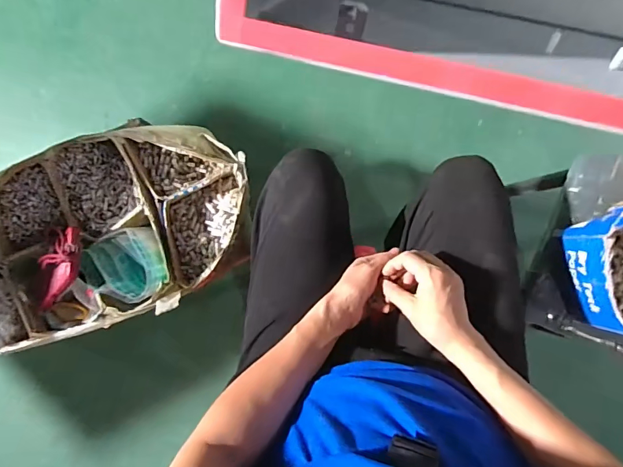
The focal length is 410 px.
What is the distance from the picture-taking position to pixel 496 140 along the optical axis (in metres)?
1.007

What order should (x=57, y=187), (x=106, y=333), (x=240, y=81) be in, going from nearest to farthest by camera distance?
(x=57, y=187)
(x=240, y=81)
(x=106, y=333)

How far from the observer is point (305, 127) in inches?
42.19

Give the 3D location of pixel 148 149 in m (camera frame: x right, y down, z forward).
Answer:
(-0.261, -0.134, 0.637)

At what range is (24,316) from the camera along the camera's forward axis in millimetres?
600

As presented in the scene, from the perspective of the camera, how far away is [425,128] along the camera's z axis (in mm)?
1014

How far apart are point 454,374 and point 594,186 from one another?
0.374 m

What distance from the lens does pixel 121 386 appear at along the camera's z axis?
53.97 inches

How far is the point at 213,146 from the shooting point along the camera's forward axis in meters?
0.659

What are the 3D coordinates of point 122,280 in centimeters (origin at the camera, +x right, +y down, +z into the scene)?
(-27.9, 6.9, 58.3)

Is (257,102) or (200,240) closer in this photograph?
(200,240)

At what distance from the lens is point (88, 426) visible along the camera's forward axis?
1334mm

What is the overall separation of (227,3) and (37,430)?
155.9 cm

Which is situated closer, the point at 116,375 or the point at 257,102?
the point at 257,102

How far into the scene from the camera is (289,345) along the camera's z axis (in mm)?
443

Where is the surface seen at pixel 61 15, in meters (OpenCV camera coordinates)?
(-0.703, -0.612, 1.096)

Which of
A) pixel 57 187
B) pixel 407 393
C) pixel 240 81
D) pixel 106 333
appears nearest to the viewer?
pixel 407 393

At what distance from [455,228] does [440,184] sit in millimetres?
67

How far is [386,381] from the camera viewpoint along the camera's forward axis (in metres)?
0.407

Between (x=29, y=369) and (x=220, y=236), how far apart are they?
1.102 metres

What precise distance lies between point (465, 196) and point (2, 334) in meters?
0.704

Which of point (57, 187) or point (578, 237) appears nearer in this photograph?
point (578, 237)

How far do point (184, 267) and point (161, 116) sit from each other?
24.85 inches
